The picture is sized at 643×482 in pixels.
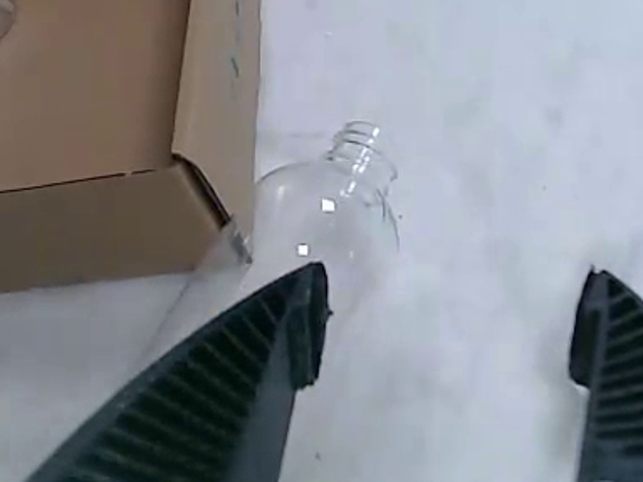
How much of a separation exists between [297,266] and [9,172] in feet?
0.33

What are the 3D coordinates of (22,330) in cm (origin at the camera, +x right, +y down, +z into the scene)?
(-8.4, 2.5, 22.5)

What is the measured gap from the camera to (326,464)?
0.19m

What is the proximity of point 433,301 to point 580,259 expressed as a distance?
1.61 inches

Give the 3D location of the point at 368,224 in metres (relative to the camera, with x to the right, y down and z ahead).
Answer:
(0.014, -0.005, 0.218)

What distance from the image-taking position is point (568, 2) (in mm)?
241

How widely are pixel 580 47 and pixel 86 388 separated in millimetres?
177

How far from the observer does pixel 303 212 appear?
0.22 metres

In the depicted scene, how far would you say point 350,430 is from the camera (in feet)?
0.63

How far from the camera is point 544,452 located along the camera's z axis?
0.18 m

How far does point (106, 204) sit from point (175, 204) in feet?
0.05

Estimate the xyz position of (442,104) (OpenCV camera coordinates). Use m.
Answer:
(0.038, -0.043, 0.233)

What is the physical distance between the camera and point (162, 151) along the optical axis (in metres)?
0.24

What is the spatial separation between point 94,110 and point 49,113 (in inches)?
0.62

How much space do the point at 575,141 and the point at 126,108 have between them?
14.1 centimetres

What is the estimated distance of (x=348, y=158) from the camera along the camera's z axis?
0.754 ft

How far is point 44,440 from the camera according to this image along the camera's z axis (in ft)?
0.68

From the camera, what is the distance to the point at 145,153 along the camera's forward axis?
0.24 m
